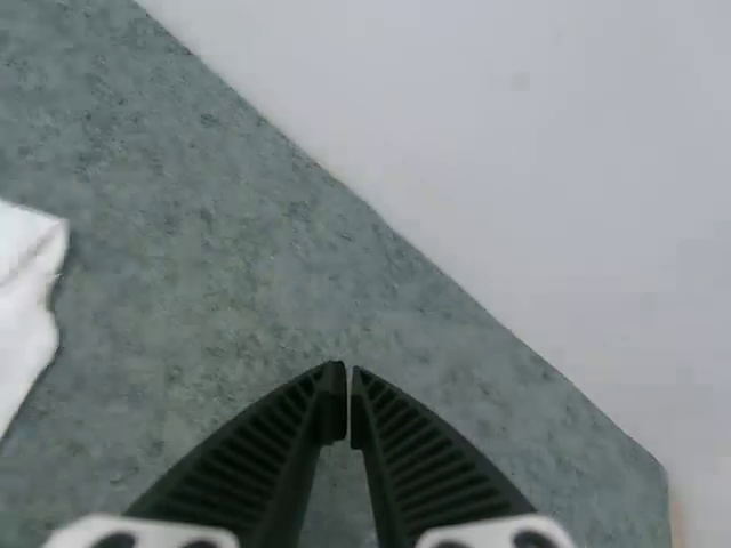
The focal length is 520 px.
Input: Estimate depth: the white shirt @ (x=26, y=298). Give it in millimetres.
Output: About 200 millimetres.
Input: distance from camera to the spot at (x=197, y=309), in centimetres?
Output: About 24.2 centimetres.
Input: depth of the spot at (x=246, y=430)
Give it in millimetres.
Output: About 98 millimetres.
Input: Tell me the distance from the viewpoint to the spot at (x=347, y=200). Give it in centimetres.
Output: About 33.8 centimetres.
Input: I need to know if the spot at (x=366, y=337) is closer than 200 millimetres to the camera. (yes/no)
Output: No.
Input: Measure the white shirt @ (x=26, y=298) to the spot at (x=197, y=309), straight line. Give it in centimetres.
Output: About 6.7 centimetres.
